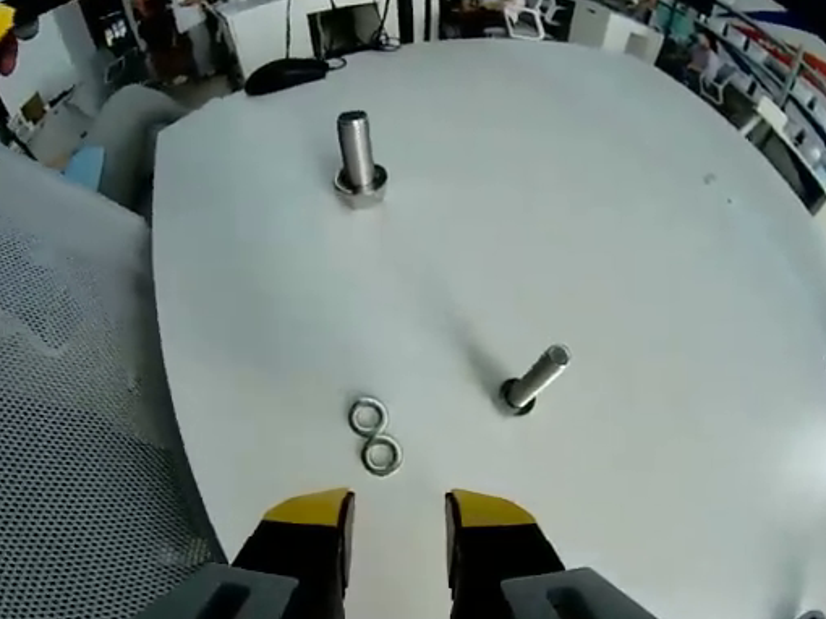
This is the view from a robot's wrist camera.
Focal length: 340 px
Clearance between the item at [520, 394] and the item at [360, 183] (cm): 14.0 centimeters
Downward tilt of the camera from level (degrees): 60 deg
